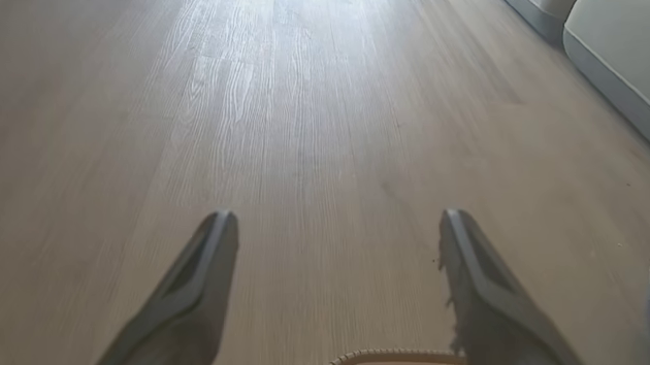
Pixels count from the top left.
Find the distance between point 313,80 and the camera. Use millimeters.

1273 mm

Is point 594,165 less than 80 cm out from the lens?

No

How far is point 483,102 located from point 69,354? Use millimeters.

1114 mm

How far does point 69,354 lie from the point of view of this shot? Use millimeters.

617 mm

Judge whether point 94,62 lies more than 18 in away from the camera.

Yes

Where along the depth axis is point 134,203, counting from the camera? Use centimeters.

83.1 cm

